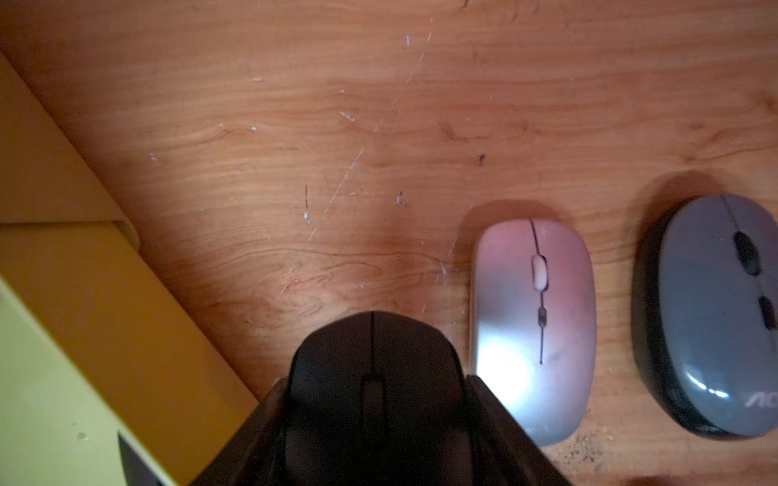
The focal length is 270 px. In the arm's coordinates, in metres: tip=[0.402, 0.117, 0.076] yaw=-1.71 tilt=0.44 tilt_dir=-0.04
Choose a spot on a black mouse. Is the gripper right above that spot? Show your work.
Black mouse: at (377, 416)
Going straight down, the gripper lands at: (383, 393)
Offset right in the image ≈ -0.001 m
Offset up in the image ≈ 0.011 m (measured in the arm's xy plane; from this camera angle, the point appears below the landing spot)
Image right, in the arm's axes = (cos(yaw), sin(yaw)) = (cos(-1.71), sin(-1.71)) = (-0.139, -0.990)
Image up, in the arm's axes = (-sin(yaw), cos(yaw)) = (0.990, -0.139)
Move = offset right × image right + offset up × image up = -0.001 × (-0.139, -0.990) + 0.011 × (0.990, -0.139) = (0.011, -0.001) m
Target = tip + move = (0.402, 0.117) + (0.011, -0.001) = (0.413, 0.116) m
Length of the move = √(0.011² + (-0.001)²) = 0.011 m
Lined up (within 0.02 m)? 0.011 < 0.02, so yes
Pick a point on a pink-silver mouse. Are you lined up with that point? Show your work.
Pink-silver mouse: at (533, 312)
Going straight down, the gripper lands at: (383, 393)
Offset right in the image ≈ 0.067 m
Offset up in the image ≈ 0.018 m
Image right, in the arm's axes = (cos(yaw), sin(yaw)) = (cos(-1.71), sin(-1.71)) = (-0.139, -0.990)
Image up, in the arm's axes = (-sin(yaw), cos(yaw)) = (0.990, -0.139)
Move = offset right × image right + offset up × image up = 0.067 × (-0.139, -0.990) + 0.018 × (0.990, -0.139) = (0.009, -0.069) m
Target = tip + move = (0.402, 0.117) + (0.009, -0.069) = (0.411, 0.048) m
Length of the move = √(0.009² + (-0.069)²) = 0.070 m
Lined up (within 0.02 m)? 0.070 ≥ 0.02, so no
